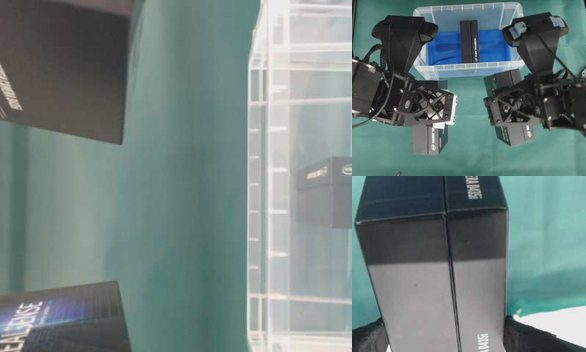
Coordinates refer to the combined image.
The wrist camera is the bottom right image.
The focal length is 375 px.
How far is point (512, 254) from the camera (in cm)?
51.8
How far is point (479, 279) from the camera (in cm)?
14.0
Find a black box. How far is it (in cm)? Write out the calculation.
Pixel: (435, 292)
Edges: (377, 302), (505, 302)
Apparent span = 505 - 377 = 128 px
Actual span ≈ 5.1 cm
Depth = focal length · actual span / apparent span = 375 · 5.1 / 128 = 14.9 cm
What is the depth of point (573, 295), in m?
0.58
